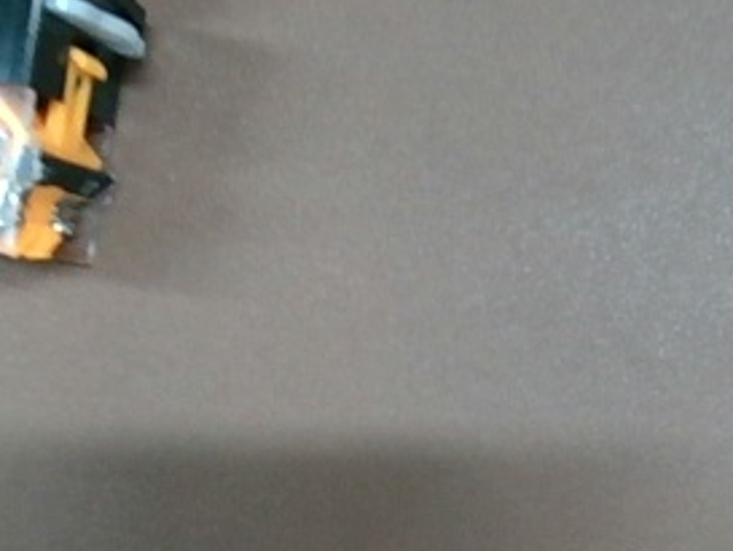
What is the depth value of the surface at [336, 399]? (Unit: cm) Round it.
Close to 17 cm.
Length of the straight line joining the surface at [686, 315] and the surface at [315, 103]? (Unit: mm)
Roughly 69 mm in a straight line.
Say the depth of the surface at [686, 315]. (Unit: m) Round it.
Approximately 0.16 m.
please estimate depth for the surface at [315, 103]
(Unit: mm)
That's 174 mm.
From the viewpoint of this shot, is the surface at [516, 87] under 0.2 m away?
yes
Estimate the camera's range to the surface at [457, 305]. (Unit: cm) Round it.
Roughly 17 cm.
